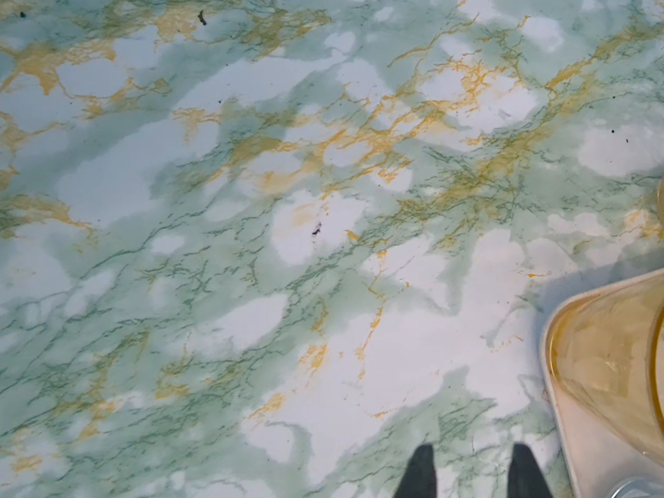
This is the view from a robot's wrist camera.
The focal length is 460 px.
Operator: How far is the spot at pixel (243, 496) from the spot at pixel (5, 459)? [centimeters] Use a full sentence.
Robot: The real-world distance between the spot at pixel (243, 496) and the spot at pixel (5, 459) is approximately 12.0 centimeters.
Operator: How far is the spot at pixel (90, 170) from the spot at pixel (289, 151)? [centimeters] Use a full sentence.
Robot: The real-world distance between the spot at pixel (90, 170) and the spot at pixel (289, 151) is approximately 11.5 centimeters.
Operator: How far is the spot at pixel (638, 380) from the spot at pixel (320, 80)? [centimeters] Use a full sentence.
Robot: The real-world distance between the spot at pixel (638, 380) and the spot at pixel (320, 80) is approximately 26.0 centimeters.
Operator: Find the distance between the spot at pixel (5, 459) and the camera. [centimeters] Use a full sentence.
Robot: In camera coordinates, the spot at pixel (5, 459) has a depth of 31.2 centimeters.
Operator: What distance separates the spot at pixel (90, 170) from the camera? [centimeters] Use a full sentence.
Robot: The spot at pixel (90, 170) is at a depth of 33.1 centimeters.
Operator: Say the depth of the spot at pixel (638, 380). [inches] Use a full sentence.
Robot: From the viewpoint of this photo, the spot at pixel (638, 380) is 5.9 inches away.
